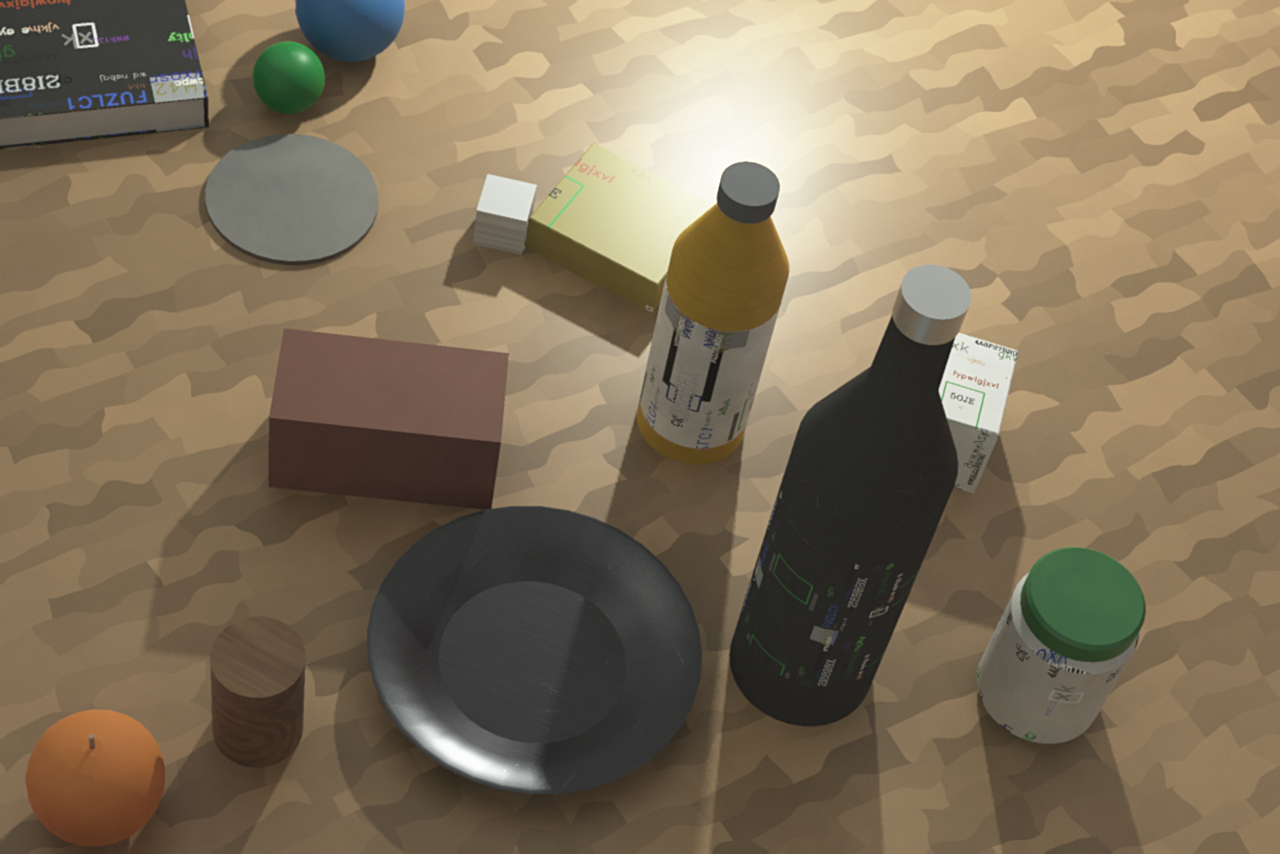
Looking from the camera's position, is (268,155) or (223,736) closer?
(223,736)

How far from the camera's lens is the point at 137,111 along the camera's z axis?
134.7cm

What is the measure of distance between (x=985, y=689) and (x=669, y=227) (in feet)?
1.10

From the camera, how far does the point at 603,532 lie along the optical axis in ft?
3.97

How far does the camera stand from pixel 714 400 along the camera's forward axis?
4.010ft

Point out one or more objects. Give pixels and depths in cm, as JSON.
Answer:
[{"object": "bottle", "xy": [853, 518], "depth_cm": 103.2}]

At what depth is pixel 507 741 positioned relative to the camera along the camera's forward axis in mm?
1143

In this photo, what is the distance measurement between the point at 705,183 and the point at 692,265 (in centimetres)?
24.7

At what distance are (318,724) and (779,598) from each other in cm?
23.8

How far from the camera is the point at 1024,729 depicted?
3.859 ft

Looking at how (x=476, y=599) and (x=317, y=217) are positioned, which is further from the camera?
(x=317, y=217)

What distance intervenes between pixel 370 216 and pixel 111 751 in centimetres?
40.5

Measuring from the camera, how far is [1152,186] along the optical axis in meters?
1.45

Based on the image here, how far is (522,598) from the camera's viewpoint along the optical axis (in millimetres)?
1196

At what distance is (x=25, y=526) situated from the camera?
1.19 metres

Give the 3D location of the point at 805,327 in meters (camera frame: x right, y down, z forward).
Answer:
(0.097, -0.058, 1.339)

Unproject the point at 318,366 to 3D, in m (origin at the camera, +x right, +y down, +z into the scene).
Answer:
(-0.168, -0.032, 1.196)

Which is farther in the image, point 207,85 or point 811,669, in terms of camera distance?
point 207,85
